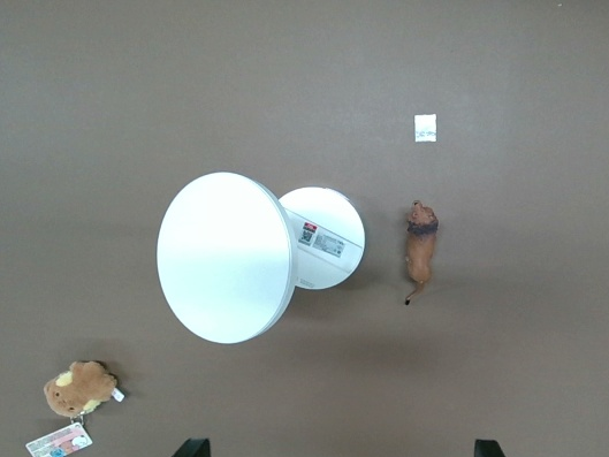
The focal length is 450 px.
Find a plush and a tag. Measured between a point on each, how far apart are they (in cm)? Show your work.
Plush: pixel (85, 386), depth ≈ 55.8 cm
Tag: pixel (67, 440), depth ≈ 60.0 cm
Difference across the image ≈ 9.9 cm
Depth difference = 60.0 - 55.8 = 4.2 cm
Straight-line distance = √(difference across the image² + depth difference²) = √(9.9² + 4.2²) = 10.8 cm
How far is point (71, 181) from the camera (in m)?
0.533
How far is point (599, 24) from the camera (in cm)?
48.9
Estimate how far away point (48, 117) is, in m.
0.518
